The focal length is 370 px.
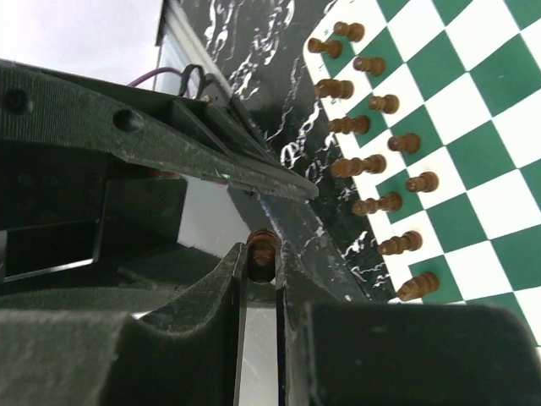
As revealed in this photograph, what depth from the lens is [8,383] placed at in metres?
0.030

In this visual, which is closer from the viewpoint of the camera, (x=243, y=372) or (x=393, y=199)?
(x=393, y=199)

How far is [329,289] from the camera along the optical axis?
40.0 centimetres

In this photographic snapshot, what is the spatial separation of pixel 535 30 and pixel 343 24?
0.147 meters

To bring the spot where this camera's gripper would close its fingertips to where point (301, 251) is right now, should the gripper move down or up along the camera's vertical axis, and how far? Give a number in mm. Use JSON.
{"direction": "down", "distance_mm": 38}

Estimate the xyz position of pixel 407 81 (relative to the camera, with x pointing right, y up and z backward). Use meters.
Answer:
(0.107, 0.095, -0.284)

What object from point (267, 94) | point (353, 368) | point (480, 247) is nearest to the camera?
point (353, 368)

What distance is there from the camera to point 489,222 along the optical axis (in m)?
0.246

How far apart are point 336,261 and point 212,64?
351 millimetres

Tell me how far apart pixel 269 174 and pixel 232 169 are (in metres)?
0.015

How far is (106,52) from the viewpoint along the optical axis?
67.9cm

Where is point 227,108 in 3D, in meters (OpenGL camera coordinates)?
(-0.059, 0.131, -0.515)

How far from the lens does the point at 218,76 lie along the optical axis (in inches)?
21.19

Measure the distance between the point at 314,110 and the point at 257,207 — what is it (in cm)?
16.9

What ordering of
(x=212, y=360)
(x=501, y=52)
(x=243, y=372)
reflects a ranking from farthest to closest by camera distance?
1. (x=243, y=372)
2. (x=501, y=52)
3. (x=212, y=360)

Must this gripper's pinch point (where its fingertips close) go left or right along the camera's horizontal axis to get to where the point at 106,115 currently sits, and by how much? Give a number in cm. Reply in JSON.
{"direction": "left", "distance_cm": 5.4}

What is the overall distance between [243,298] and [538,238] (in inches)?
8.09

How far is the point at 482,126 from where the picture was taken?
0.242 metres

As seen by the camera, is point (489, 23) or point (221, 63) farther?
point (221, 63)

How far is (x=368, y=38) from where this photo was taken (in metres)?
0.308

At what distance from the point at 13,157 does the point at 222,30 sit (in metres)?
0.439

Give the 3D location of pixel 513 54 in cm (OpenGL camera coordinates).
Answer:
(15.0, 9.2, -22.1)

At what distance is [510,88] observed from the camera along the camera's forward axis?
0.224 m

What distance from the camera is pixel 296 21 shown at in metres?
0.383

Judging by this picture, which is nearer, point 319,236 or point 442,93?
point 442,93

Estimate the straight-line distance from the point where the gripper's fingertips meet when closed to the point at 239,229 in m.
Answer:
0.403

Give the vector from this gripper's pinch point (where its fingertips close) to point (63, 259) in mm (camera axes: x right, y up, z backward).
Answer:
(-92, -7, -22)
